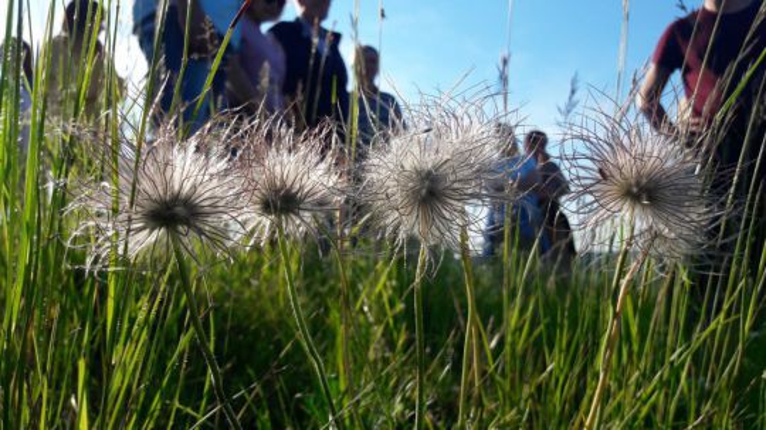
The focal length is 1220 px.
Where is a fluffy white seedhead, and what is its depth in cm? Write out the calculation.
Location: (161, 200)
Edges: (77, 230), (237, 179)
Size in the image = √((237 - 77)² + (230 - 179)²) = 168 px
Actual size ≈ 6.0 cm
Distance from the camera = focal length · actual size / size in the image = 1220 · 6.0 / 168 = 43.6 cm
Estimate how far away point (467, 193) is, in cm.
45.3
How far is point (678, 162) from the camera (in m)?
0.47
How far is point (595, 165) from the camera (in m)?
0.47
